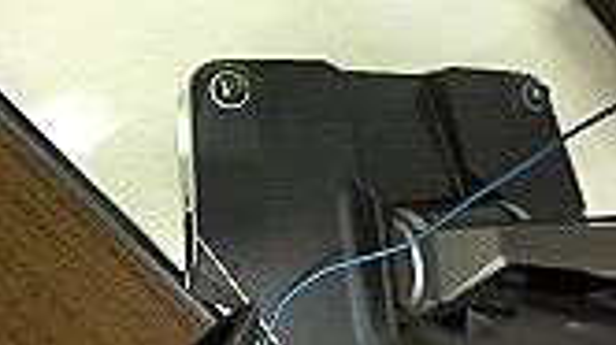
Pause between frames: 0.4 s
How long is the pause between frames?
The pause between frames is 0.4 s.

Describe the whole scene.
A black plate-like object with a round fitting at each of its two upper corners sits over a pale, shiny surface. A thin blue cable runs across it, and a dark arm-like part extends to the right. A brown, wood-look surface with a dark edge fills the lower left.

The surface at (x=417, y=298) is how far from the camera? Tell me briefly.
The depth is 38.8 cm.

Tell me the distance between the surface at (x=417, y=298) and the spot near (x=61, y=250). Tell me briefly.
~69.4 cm

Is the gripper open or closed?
Can't tell from this view

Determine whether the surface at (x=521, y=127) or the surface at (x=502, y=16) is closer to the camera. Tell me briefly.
Closer: the surface at (x=521, y=127)

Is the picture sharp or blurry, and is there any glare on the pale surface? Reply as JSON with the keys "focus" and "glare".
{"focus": "blurry", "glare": true}

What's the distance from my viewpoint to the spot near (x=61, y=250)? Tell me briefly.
68.4 cm from the camera.

